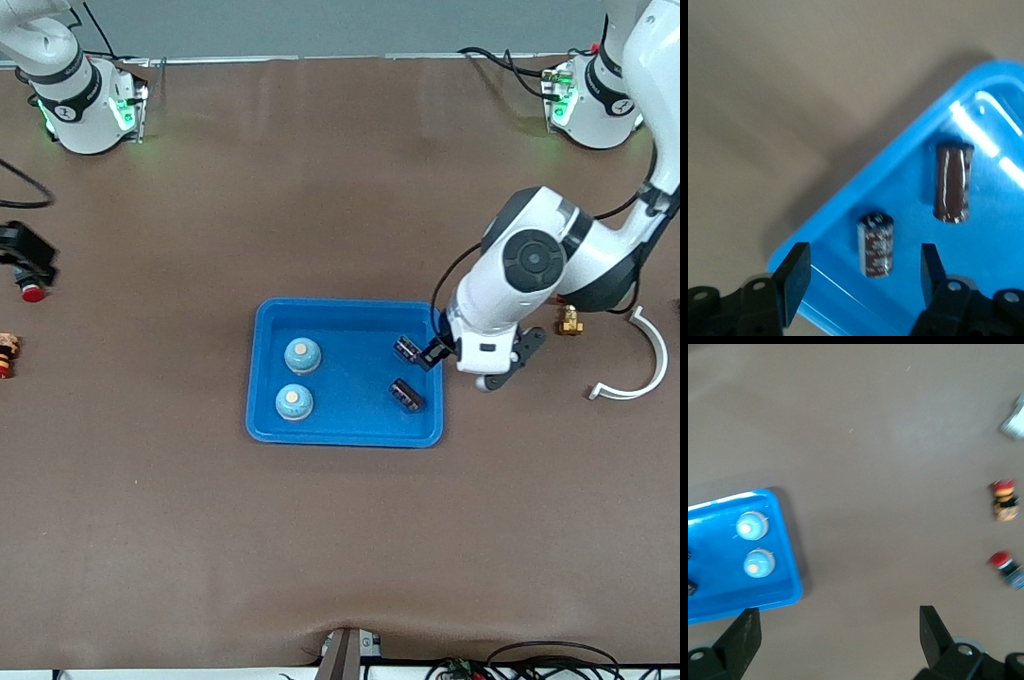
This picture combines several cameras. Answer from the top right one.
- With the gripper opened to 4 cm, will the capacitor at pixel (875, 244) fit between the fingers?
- yep
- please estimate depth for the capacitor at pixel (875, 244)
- I'd estimate 0.234 m.
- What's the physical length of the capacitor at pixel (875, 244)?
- It's about 0.053 m long.
